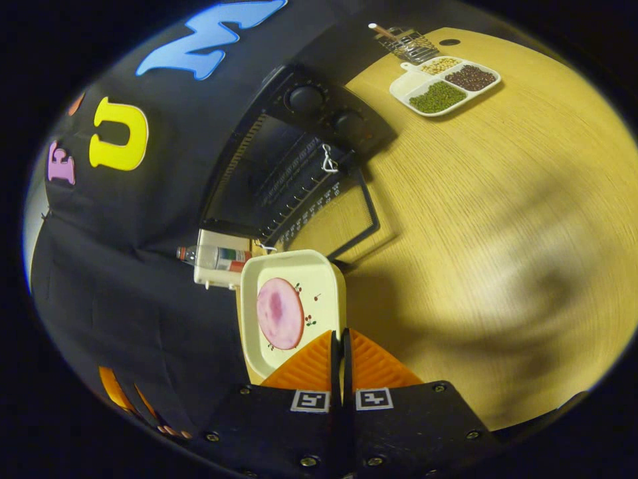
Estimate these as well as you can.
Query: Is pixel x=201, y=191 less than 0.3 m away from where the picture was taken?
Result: No
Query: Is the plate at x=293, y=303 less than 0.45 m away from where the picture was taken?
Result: Yes
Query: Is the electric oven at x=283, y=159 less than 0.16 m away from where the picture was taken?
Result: No
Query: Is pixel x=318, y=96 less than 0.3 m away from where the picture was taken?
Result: Yes
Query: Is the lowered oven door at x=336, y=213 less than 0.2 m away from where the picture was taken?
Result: No
